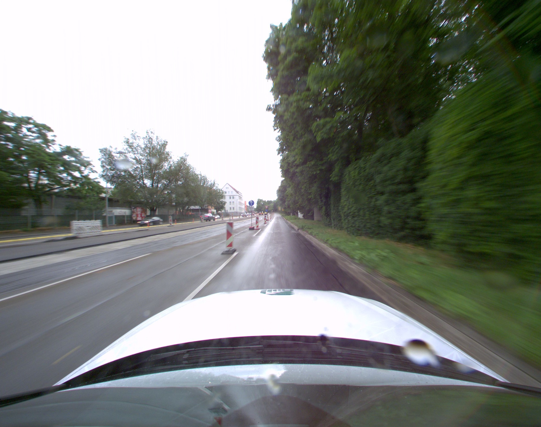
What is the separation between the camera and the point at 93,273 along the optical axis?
17.7 ft

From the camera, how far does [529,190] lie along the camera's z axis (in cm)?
363

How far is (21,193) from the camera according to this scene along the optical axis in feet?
66.8

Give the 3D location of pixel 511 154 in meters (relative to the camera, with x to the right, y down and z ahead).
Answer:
(4.43, -1.07, 3.78)

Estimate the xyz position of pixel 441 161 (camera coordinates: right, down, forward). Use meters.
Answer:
(4.01, -1.20, 4.84)

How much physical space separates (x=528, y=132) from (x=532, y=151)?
332 millimetres

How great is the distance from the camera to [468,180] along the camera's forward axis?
4.33 meters

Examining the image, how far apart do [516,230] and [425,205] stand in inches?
71.2

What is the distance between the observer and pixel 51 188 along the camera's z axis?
82.2 ft

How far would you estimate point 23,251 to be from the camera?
8143 millimetres

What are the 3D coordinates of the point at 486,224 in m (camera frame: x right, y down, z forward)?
(4.33, 0.25, 4.14)

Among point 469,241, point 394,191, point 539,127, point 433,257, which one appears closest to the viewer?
point 539,127

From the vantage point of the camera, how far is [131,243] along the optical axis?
11.4 m

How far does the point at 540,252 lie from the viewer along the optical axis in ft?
11.8

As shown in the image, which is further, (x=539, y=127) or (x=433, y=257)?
(x=433, y=257)

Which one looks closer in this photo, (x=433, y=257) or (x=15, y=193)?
(x=433, y=257)

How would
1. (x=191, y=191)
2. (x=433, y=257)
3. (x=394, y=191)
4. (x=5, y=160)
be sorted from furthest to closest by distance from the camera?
(x=191, y=191) → (x=5, y=160) → (x=394, y=191) → (x=433, y=257)

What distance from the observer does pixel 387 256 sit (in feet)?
19.8

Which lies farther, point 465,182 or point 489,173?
point 465,182

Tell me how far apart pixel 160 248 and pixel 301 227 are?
40.7ft

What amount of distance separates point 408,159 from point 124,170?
5063 centimetres

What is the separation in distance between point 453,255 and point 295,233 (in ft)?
37.6

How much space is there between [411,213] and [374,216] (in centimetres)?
214
